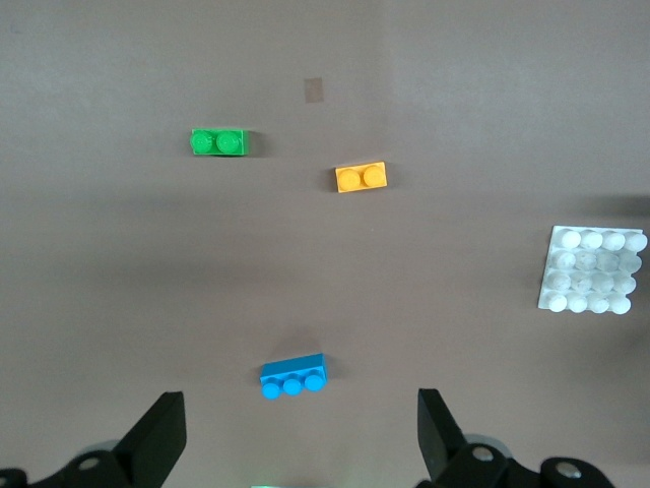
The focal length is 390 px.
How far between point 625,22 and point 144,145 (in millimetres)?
633

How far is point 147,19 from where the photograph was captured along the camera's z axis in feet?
1.586

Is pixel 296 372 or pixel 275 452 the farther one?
pixel 275 452

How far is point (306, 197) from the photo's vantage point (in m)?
0.543

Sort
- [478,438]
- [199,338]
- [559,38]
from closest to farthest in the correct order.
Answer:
[559,38] → [199,338] → [478,438]

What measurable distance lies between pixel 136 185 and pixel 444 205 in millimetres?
425

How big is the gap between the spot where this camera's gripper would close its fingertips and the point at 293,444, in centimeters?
55.4

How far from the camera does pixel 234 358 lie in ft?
1.989

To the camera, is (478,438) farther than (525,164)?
Yes

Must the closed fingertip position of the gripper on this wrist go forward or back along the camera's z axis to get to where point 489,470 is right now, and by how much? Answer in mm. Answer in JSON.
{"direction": "back", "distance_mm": 66}

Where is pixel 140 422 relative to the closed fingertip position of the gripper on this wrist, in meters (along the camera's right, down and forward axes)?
(-0.051, -0.005, -0.036)

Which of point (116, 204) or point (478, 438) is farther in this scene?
point (478, 438)

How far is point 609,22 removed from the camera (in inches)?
19.25

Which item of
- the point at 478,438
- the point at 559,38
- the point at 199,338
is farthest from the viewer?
the point at 478,438

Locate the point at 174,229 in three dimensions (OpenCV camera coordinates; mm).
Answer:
(-217, -27, 552)

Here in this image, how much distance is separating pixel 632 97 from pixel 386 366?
0.501m

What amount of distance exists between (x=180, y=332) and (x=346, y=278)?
0.266 metres

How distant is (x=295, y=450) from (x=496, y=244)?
0.462 metres

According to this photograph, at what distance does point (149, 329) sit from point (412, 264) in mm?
405

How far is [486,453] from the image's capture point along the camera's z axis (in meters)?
0.103

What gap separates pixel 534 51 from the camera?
497 mm

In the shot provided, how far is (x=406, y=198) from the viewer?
54.5cm

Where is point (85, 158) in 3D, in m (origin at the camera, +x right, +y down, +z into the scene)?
(-0.326, -0.122, 0.526)

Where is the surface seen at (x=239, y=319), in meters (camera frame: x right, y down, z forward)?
(-0.133, 0.107, 0.589)

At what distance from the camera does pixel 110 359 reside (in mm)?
605

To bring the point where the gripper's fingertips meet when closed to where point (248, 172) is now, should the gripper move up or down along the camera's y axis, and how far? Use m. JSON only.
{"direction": "up", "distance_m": 0.165}

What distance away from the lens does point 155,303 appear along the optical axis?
0.581m
